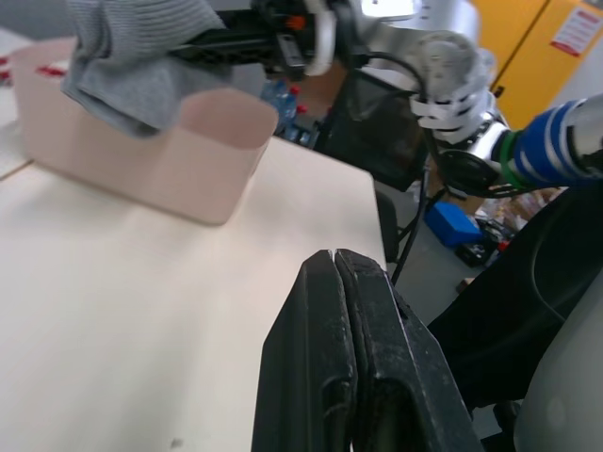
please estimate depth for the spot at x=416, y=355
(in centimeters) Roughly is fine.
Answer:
About 6 cm
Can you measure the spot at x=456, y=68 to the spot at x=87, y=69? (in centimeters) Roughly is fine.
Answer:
About 27 cm
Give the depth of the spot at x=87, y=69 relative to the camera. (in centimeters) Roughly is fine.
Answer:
About 23 cm
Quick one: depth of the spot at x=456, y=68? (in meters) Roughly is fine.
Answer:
About 0.30 m
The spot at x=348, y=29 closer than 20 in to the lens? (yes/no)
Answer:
Yes
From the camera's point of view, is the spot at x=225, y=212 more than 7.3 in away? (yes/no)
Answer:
Yes
